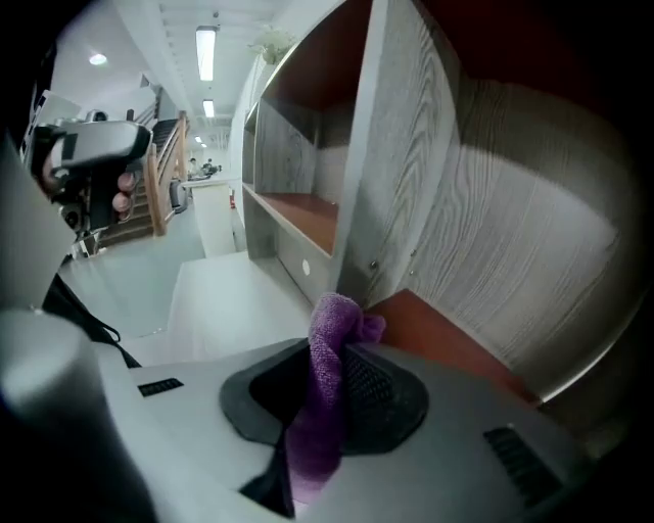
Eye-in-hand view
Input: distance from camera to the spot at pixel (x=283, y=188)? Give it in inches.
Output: 12.9in.
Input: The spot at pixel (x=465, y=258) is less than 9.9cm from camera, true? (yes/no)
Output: No.
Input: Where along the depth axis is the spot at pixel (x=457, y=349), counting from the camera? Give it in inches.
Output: 4.6in.
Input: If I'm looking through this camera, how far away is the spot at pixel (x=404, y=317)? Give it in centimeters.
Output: 15.2cm.
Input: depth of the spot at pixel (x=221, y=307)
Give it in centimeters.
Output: 42.0cm.
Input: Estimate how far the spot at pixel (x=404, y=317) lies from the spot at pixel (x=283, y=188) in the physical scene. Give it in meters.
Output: 0.343m.
